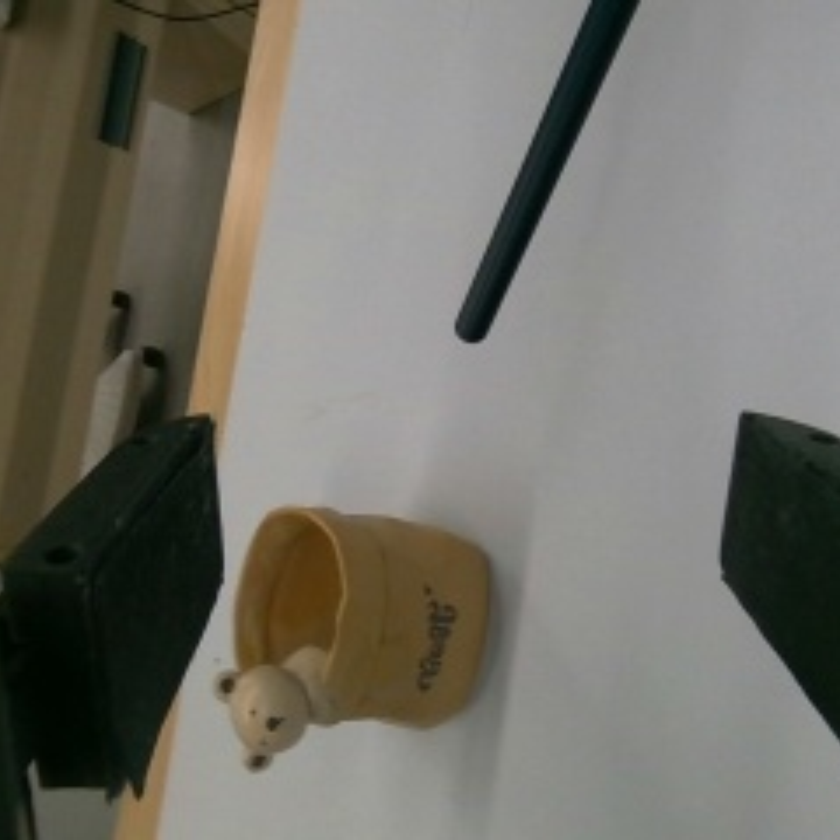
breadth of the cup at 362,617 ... 9.8 centimeters
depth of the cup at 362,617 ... 25.5 centimeters
